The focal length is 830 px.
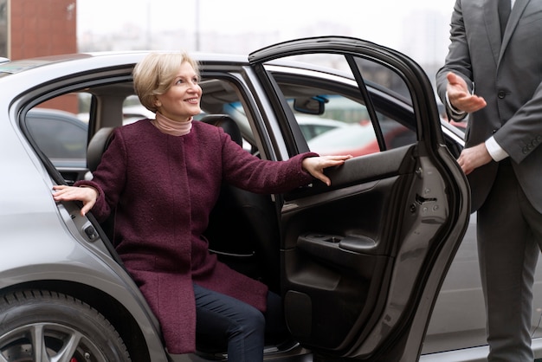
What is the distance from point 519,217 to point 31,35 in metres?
13.3

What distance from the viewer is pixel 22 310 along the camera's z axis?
2.40 m

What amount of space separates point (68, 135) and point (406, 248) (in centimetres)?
634

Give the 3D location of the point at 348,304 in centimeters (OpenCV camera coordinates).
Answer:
(25, 41, 274)

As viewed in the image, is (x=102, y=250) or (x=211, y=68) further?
(x=211, y=68)

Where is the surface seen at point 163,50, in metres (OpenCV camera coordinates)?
(-0.38, -0.46, 2.93)

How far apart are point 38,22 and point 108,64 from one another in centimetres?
1256

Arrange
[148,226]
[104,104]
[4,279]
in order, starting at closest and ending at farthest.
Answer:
[4,279] < [148,226] < [104,104]

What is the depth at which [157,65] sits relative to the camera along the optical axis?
281 cm

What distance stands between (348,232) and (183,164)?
23.7 inches

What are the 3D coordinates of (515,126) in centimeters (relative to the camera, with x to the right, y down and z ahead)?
(79, -18, 270)

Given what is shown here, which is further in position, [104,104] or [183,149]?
[104,104]

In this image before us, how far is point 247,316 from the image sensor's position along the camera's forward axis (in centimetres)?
277

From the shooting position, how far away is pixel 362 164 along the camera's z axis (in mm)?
2723

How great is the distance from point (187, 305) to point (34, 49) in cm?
1284

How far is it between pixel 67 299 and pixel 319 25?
71.9 feet

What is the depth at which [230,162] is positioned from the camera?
2.96m

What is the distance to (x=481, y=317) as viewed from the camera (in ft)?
11.4

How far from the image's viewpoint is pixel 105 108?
4.16m

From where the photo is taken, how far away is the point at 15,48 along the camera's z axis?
14.7 m

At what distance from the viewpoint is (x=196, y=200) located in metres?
2.84

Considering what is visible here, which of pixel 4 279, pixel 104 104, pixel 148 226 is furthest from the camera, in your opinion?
pixel 104 104

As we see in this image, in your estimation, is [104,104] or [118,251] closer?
[118,251]
